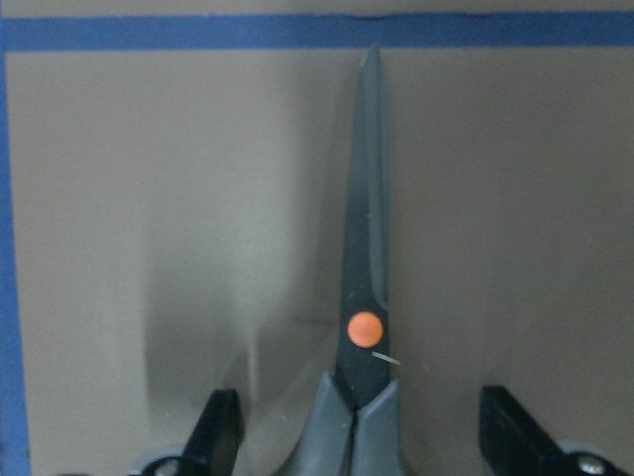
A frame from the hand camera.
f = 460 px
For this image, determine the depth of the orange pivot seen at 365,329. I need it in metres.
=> Approx. 0.135 m
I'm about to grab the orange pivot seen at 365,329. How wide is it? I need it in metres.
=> Approx. 0.011 m
